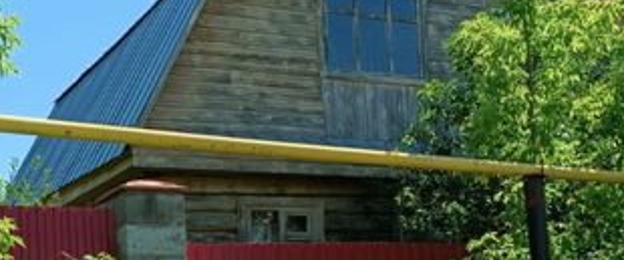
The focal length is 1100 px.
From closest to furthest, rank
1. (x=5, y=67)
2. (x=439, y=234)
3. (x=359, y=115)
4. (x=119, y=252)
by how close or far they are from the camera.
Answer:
(x=5, y=67) → (x=119, y=252) → (x=439, y=234) → (x=359, y=115)

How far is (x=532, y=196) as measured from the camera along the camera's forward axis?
22.5 feet

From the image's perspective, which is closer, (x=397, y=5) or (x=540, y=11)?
(x=540, y=11)

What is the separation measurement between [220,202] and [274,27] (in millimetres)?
1910

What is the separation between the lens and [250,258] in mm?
6795

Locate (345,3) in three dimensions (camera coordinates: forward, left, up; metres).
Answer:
(12.02, -0.35, 1.36)

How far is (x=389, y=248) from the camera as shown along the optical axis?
757 centimetres

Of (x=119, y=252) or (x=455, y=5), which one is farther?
(x=455, y=5)

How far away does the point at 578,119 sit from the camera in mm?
7544

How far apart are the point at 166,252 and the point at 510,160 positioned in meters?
2.52

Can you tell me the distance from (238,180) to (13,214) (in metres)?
5.36

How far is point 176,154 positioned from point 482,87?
3719 mm

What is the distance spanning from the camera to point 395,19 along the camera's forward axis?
12311mm

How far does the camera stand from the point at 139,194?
608 cm

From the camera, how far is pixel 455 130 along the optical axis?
1054cm

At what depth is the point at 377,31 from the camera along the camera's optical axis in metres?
12.2

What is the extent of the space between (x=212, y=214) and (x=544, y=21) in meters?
4.51

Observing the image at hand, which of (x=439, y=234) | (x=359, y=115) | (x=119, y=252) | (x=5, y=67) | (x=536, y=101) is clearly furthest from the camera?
(x=359, y=115)

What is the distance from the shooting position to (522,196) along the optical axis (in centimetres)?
731

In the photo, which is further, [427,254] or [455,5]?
[455,5]

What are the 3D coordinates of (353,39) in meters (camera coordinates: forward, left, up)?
(11.92, -0.44, 0.97)

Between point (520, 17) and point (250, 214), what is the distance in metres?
4.50

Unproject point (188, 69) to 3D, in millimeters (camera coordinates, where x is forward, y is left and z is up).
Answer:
(10622, 1197, 584)
